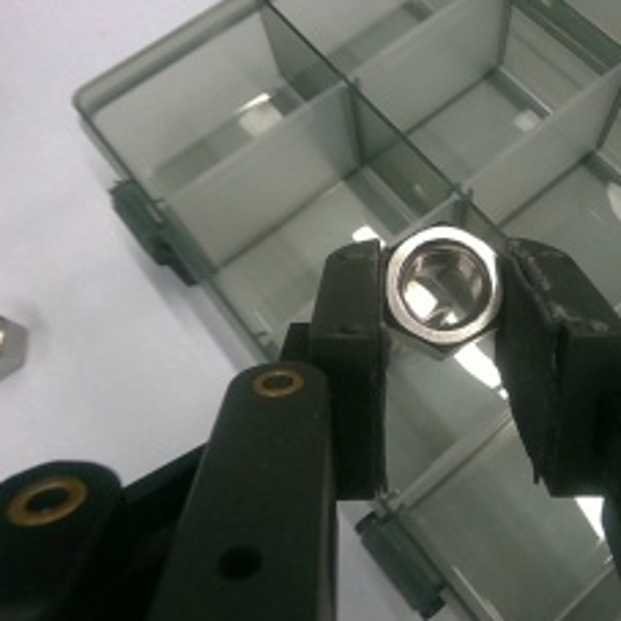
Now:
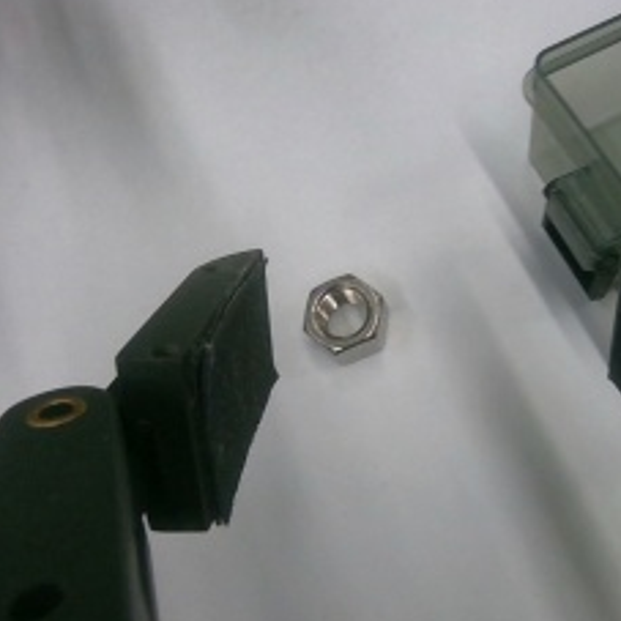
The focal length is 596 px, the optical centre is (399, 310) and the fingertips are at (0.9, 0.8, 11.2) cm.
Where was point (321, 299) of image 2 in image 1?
out of view
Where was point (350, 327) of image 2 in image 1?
out of view
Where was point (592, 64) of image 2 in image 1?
[145, 93]
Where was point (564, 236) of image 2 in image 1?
[141, 238]
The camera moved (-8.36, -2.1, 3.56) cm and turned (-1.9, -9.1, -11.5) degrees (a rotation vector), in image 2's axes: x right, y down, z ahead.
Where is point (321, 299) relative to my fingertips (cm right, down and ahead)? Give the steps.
Same point in image 1: out of view, so can't triangulate
Estimated depth: about 16.3 cm
Right of the camera = (x - centre x) * depth / focal length = (321 - 399) * 16.3 / 596 = -2.1 cm
Down from the camera = (y - centre y) * depth / focal length = (299 - 310) * 16.3 / 596 = -0.3 cm
From the fingertips = (right, down, depth) - fingertips = (-2.1, -0.3, 16.3) - (0.9, 0.8, 11.2) = (-3.0, -1.1, 5.1) cm
If I closed now, would that point be between the fingertips? no
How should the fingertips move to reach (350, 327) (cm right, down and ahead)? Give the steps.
Same point in image 1: out of view, so can't triangulate
Estimated depth: about 17.1 cm
Right of the camera = (x - centre x) * depth / focal length = (350 - 399) * 17.1 / 596 = -1.4 cm
Down from the camera = (y - centre y) * depth / focal length = (327 - 310) * 17.1 / 596 = 0.5 cm
From the fingertips = (right, down, depth) - fingertips = (-1.4, 0.5, 17.1) - (0.9, 0.8, 11.2) = (-2.3, -0.3, 5.9) cm
If I closed now, would that point be between the fingertips? no
